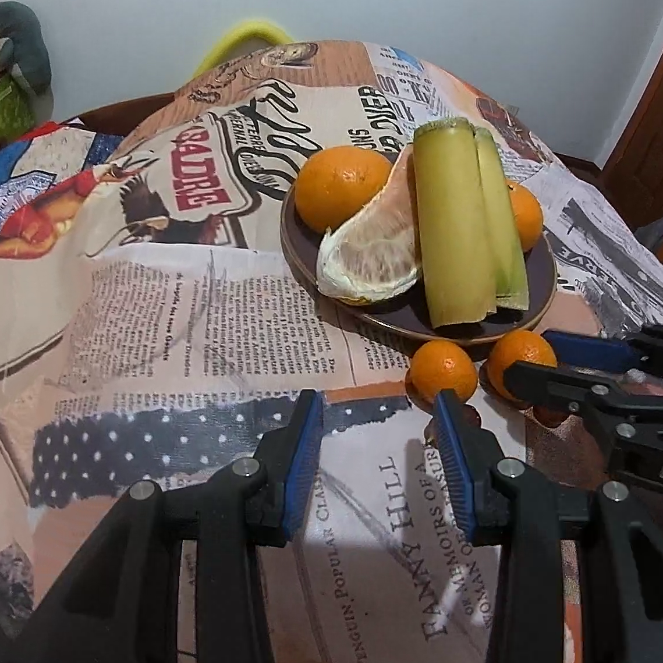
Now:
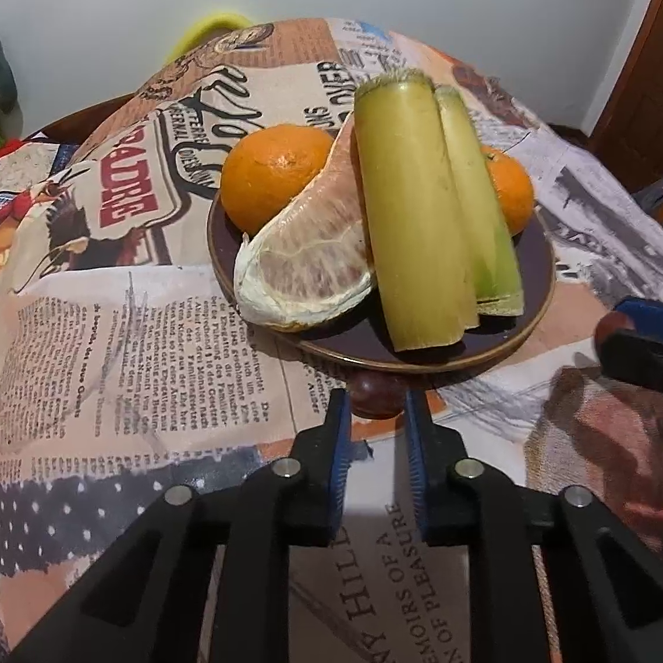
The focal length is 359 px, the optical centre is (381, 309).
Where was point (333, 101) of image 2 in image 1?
[374, 125]
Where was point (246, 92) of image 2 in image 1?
[295, 108]
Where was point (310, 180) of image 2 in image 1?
[376, 193]
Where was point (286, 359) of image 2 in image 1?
[345, 329]
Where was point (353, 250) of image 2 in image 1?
[406, 249]
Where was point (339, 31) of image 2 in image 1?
[376, 56]
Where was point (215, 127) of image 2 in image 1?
[270, 137]
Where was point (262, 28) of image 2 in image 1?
[306, 46]
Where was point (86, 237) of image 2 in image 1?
[165, 216]
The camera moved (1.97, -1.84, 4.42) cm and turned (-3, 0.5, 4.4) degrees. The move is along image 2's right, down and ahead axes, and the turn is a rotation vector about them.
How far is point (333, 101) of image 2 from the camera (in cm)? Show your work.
Match in image 1: (374, 125)
Lens distortion: too large to triangulate
Depth by eye ≈ 31.6 cm
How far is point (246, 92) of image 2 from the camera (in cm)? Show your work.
Match in image 1: (295, 108)
Lens distortion: too large to triangulate
Depth by eye ≈ 31.3 cm
